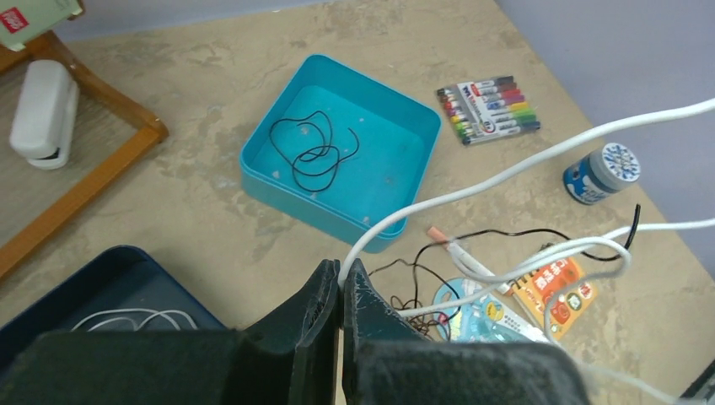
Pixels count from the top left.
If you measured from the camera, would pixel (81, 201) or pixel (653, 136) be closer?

pixel (81, 201)

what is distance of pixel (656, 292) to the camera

493 millimetres

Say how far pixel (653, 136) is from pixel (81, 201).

756 millimetres

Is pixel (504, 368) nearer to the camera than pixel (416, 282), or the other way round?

pixel (504, 368)

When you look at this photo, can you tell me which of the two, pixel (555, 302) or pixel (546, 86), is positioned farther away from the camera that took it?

pixel (546, 86)

